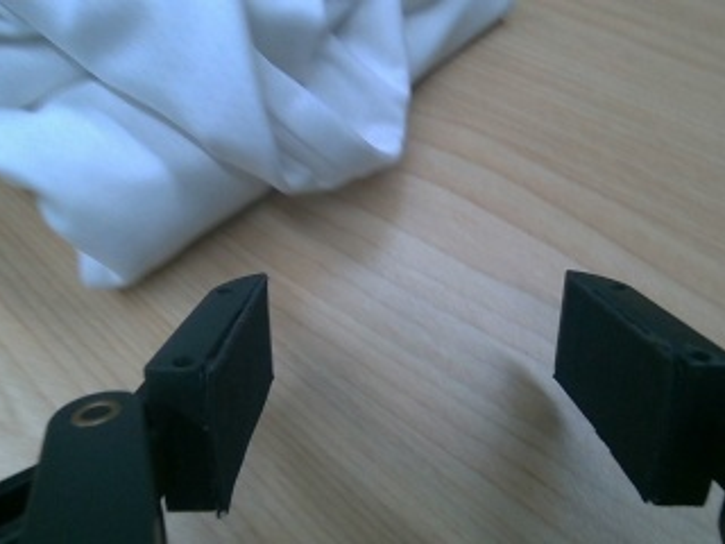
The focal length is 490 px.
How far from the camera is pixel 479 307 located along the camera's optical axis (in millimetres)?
120

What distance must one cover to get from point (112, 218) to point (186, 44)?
4.0 centimetres

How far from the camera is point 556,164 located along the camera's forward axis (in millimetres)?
145

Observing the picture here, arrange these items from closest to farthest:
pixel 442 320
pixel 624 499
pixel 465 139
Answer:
pixel 624 499 → pixel 442 320 → pixel 465 139

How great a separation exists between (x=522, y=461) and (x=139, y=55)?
0.116 m

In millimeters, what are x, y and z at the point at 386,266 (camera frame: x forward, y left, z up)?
(127, -6, 1)

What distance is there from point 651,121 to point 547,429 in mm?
109

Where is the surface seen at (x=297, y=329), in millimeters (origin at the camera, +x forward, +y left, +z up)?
(118, 15, -14)

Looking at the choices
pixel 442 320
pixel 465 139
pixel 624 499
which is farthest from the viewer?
pixel 465 139

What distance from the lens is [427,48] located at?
15.8cm

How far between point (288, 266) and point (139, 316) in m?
0.038

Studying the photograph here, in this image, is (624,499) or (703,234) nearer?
(624,499)

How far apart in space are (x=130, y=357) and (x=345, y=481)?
0.189 feet

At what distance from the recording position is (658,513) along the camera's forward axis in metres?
0.092

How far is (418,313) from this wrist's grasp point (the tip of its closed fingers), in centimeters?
0.9

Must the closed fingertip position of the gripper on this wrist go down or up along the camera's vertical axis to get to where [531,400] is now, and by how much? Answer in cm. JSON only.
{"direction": "down", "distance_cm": 2.2}

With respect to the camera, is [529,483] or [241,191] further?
[241,191]

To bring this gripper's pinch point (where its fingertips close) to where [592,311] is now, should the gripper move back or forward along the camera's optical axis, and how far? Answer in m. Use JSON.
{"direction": "back", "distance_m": 0.031}

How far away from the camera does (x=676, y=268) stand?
4.93 inches

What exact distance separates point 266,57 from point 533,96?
9.2cm

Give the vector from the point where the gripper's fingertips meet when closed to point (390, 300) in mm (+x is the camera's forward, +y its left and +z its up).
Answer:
(9, 4, -1)

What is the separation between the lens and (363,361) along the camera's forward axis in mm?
114

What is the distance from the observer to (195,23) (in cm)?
10.0

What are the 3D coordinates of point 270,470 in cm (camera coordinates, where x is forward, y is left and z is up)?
(10.2, 1.9, -4.1)

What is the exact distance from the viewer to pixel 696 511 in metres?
0.083

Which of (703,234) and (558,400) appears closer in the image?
(558,400)

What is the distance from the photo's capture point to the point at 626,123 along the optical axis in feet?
0.504
